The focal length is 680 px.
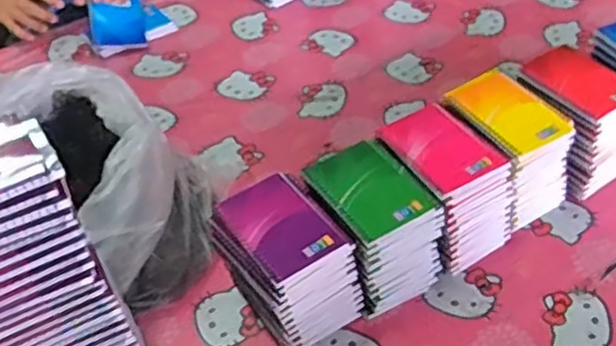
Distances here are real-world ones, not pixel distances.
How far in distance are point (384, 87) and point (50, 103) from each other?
1.513 ft

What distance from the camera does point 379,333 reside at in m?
0.73

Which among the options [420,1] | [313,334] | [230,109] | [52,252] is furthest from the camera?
[420,1]

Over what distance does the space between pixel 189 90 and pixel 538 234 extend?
0.59m

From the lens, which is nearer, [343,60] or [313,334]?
[313,334]

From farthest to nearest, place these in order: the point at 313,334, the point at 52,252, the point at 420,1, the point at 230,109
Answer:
the point at 420,1 → the point at 230,109 → the point at 313,334 → the point at 52,252

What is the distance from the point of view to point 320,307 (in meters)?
0.70

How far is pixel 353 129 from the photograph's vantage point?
0.99 m

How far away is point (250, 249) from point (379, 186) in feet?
0.48

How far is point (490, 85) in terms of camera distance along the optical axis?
0.80 metres

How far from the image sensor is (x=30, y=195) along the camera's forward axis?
0.55m

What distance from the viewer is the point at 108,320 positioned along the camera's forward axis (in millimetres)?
654

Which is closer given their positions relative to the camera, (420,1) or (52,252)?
(52,252)

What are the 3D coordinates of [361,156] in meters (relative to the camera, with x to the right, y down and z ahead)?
(0.060, -0.017, 0.740)

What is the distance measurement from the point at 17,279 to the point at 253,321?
25.9 cm

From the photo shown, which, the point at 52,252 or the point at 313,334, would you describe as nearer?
the point at 52,252

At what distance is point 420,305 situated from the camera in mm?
745

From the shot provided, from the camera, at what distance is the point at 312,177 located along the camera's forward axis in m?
0.73

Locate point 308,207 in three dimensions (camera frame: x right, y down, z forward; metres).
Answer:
(0.002, 0.037, 0.701)

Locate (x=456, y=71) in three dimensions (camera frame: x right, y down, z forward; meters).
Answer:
(0.237, -0.159, 1.078)

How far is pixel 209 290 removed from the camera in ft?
2.63

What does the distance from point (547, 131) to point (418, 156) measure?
150 millimetres

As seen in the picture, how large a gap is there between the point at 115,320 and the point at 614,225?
0.58 metres
